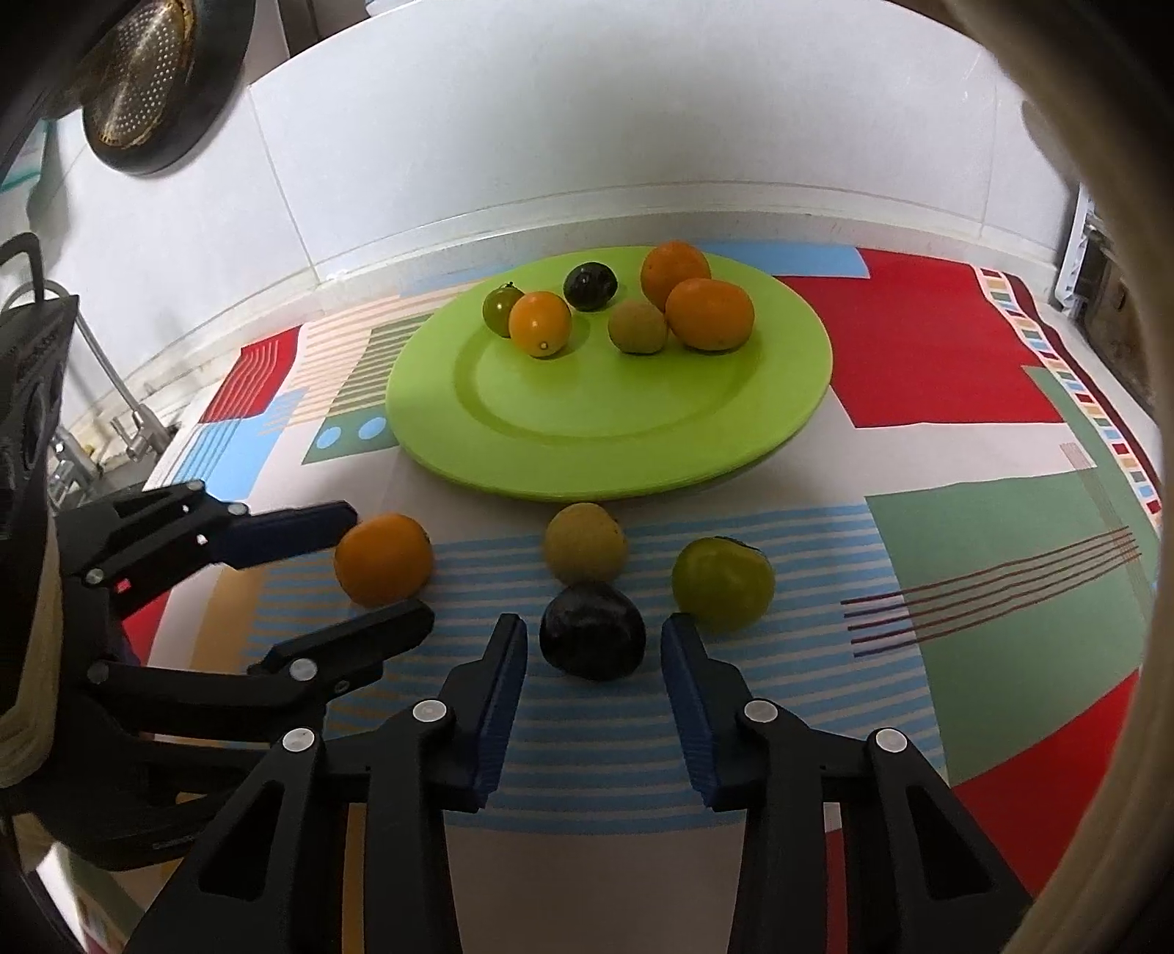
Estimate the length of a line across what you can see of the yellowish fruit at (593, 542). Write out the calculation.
True size: about 2.5 cm
Endpoints: (541, 545), (626, 541)
Size in pixels = sqrt((626 - 541)^2 + (545 - 541)^2) = 85 px
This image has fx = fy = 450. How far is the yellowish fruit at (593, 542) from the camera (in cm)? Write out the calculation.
Depth = focal length * true size / size in pixels = 450 * 2.5 / 85 = 13.2 cm
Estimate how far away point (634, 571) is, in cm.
14.4
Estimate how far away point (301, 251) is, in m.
0.269
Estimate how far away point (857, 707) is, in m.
0.104
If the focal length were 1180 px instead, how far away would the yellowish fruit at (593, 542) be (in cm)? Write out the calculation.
Depth = focal length * true size / size in pixels = 1180 * 2.5 / 85 = 34.7 cm
